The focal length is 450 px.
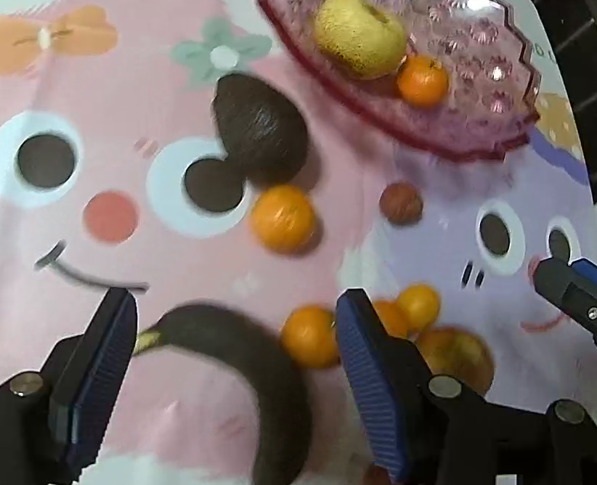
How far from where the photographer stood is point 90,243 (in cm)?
24.9

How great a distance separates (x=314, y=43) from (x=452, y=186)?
163mm

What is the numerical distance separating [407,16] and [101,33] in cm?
28.6

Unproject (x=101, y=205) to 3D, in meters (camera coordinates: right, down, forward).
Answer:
(-0.121, -0.021, 0.256)

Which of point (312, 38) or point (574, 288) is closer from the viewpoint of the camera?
point (574, 288)

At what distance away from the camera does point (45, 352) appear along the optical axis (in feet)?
0.739

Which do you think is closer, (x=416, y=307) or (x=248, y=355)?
(x=248, y=355)

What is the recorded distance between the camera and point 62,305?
235 millimetres

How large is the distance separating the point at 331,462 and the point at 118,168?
23.9 centimetres

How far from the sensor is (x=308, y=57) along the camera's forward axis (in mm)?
252

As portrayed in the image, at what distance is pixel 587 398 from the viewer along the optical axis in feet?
1.242

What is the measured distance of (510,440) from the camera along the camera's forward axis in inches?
2.96

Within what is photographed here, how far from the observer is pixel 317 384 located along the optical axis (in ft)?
0.924

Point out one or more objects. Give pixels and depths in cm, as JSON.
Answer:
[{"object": "pink bowl", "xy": [487, 131], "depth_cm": 32.5}, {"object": "dark banana", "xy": [282, 395], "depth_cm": 24.6}, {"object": "red-orange apple", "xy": [455, 359], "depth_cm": 26.1}, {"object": "yellow apple", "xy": [356, 34], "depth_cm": 29.2}, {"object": "dark avocado", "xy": [261, 131], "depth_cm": 25.5}]

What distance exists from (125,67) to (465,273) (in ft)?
0.998

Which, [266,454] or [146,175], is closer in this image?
[266,454]

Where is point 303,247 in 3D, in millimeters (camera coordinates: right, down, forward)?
(3, 4, 299)

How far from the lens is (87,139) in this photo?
26.2cm
